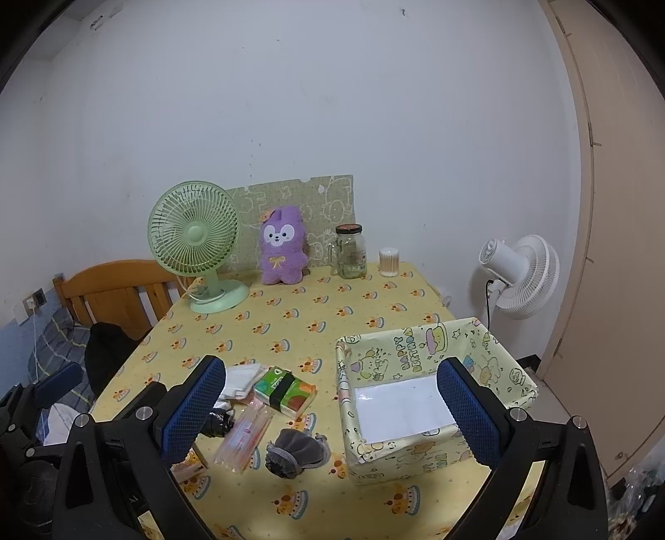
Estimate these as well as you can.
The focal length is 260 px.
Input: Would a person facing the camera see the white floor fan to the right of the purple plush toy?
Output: no
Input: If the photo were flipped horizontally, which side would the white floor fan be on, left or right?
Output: left
